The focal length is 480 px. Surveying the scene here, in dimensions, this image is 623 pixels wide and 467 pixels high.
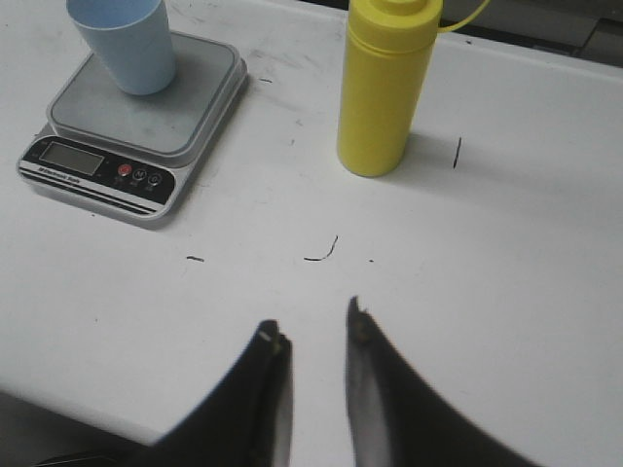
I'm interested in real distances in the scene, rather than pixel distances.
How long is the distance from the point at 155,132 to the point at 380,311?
0.807 feet

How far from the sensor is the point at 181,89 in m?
0.445

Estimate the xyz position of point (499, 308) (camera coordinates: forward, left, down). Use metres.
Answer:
(0.381, -0.151, 0.069)

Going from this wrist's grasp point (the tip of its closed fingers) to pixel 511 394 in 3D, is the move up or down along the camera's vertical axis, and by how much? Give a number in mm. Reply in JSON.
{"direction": "down", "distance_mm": 92}

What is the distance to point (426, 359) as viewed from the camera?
36.1 cm

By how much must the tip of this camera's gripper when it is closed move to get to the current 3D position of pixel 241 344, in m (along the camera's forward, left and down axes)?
(0.250, 0.054, 0.062)

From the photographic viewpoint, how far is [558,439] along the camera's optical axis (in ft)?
1.092

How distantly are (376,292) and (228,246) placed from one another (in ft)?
0.425

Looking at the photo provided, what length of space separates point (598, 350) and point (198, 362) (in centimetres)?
30.1

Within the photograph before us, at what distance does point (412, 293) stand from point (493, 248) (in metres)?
0.083

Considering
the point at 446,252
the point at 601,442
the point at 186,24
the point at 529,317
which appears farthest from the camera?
the point at 186,24

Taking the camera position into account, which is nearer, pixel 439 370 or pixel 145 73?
pixel 439 370

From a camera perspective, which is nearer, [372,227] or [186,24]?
[372,227]

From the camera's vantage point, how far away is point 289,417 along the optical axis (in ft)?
0.353

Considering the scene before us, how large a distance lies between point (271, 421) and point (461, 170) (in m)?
0.409

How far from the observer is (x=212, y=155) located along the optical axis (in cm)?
45.4

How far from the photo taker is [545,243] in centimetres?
41.0

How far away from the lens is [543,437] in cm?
33.4

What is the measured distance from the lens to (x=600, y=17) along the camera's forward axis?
1.586 ft

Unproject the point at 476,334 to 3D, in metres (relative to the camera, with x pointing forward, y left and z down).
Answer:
(0.370, -0.129, 0.086)

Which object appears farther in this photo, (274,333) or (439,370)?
(439,370)

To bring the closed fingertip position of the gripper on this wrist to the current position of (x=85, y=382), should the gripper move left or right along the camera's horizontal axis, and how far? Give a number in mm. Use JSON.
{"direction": "left", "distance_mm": 165}

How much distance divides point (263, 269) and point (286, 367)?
0.304 m

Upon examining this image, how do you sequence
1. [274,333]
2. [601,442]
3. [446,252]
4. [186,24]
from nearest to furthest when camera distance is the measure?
[274,333] → [601,442] → [446,252] → [186,24]

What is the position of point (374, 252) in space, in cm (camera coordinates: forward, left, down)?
(40.5, -5.6, 2.6)

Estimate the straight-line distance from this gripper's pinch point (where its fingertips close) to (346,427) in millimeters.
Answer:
249

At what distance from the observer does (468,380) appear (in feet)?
1.158
